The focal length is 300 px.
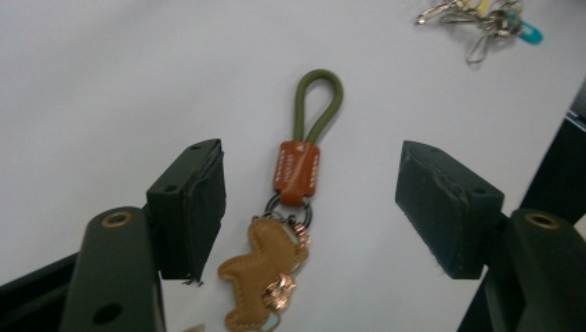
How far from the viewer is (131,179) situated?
0.174 metres

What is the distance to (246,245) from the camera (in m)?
0.170

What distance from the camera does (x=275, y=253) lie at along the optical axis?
15.8 cm

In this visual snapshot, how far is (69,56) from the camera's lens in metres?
0.197

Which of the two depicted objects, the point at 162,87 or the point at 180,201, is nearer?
the point at 180,201

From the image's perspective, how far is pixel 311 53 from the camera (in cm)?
23.2

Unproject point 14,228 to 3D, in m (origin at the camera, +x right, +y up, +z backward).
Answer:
(-0.144, -0.032, -0.154)

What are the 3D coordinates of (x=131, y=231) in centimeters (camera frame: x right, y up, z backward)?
(-3.8, -1.5, -6.9)

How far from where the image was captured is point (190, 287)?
0.516 ft

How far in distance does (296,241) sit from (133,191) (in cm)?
9.7

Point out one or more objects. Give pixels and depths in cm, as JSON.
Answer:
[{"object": "tan leather charm", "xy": [263, 273], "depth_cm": 15.5}, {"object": "orange leather sleeve", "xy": [297, 172], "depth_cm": 17.9}]

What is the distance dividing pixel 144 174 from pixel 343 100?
14.2cm

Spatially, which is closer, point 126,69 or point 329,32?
point 126,69

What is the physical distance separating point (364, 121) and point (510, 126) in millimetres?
125

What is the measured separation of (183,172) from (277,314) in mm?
106

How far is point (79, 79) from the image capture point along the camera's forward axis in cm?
19.2

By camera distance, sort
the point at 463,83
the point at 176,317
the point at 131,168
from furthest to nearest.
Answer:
the point at 463,83, the point at 131,168, the point at 176,317

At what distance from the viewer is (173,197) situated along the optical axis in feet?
0.242
